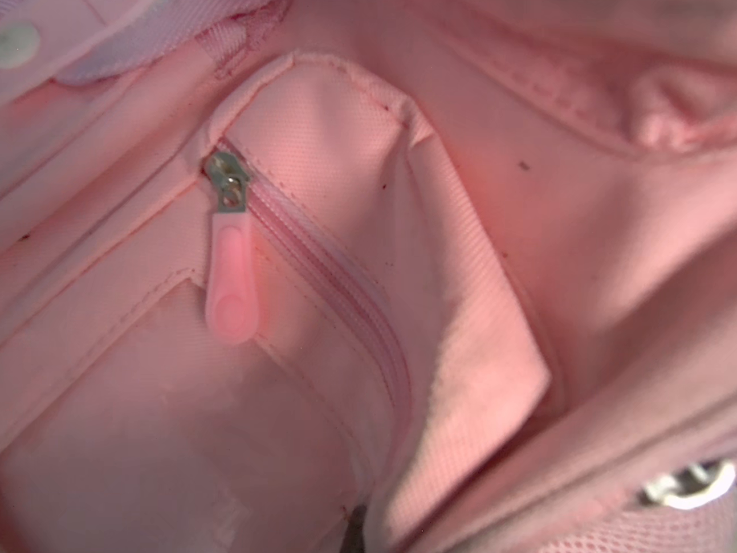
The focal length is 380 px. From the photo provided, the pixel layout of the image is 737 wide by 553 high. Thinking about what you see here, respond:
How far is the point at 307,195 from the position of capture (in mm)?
109

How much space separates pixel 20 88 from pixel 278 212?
92 millimetres

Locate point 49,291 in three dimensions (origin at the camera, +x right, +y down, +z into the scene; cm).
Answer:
(-9.2, 0.4, 11.4)

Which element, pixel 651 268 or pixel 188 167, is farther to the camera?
pixel 188 167

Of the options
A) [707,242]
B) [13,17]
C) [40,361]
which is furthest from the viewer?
[13,17]

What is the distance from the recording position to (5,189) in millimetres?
120

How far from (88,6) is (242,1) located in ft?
0.16

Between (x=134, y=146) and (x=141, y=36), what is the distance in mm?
31

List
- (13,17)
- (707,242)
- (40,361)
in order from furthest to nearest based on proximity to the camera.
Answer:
(13,17) → (40,361) → (707,242)

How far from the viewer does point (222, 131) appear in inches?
4.65

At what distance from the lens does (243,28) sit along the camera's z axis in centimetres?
12.6

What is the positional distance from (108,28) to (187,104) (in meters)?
0.03

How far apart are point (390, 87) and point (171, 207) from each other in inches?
2.87

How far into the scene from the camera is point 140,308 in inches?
4.50

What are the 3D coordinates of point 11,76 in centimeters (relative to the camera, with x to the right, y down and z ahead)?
(-11.2, -5.8, 12.8)

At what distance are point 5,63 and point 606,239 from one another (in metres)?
0.18

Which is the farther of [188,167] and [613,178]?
[188,167]

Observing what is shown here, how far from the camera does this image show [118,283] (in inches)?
4.54

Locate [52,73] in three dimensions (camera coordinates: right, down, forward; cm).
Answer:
(-9.8, -5.9, 12.7)

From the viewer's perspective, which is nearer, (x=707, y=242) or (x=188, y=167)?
(x=707, y=242)

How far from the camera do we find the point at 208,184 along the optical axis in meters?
0.12

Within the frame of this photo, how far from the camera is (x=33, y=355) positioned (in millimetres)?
111

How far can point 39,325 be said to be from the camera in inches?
4.44
